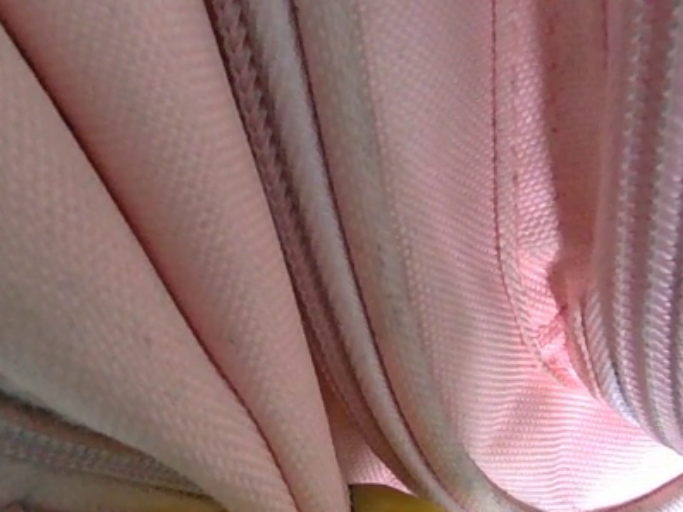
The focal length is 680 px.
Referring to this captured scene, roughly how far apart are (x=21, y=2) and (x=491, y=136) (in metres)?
0.05

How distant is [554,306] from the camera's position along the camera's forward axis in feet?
0.32

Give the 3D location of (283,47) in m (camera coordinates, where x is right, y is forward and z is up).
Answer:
(-0.006, 0.067, 0.020)

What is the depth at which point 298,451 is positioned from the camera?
0.07 m

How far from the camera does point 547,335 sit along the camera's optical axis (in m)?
0.10

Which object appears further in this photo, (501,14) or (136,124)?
(501,14)

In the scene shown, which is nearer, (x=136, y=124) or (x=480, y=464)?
(x=136, y=124)

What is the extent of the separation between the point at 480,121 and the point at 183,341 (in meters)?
0.04

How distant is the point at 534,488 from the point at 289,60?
0.07 m

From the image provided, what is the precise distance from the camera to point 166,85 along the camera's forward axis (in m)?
0.06

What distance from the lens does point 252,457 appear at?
0.07 m

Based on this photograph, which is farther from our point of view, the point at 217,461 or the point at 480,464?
the point at 480,464

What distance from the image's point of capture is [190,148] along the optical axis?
62 millimetres

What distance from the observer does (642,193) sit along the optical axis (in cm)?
8.3

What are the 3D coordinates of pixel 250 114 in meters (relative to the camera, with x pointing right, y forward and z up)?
(-0.009, 0.070, 0.015)

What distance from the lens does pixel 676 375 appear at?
91 mm

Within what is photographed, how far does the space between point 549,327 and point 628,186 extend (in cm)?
2.4

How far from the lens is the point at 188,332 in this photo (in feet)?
0.21

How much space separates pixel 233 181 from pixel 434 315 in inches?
1.27

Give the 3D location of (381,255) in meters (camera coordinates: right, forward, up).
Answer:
(0.004, 0.078, 0.000)
